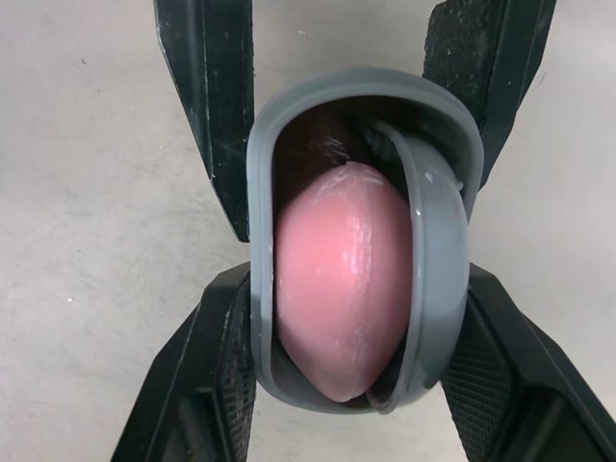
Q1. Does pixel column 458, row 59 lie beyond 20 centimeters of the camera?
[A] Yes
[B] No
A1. B

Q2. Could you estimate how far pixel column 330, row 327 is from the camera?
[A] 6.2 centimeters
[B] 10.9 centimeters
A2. A

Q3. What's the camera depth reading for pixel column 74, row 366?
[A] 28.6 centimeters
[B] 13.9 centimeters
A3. B

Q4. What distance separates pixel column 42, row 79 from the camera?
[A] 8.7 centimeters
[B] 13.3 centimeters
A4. B

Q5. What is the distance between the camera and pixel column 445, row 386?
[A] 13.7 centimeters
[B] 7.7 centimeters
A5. B

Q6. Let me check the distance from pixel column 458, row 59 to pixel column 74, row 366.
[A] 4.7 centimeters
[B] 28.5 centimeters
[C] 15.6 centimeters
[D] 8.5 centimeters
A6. C

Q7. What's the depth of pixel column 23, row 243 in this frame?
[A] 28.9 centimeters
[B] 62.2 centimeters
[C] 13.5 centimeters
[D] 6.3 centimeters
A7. C

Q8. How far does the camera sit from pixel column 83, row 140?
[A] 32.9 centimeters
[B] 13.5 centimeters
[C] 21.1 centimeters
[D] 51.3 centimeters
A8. B

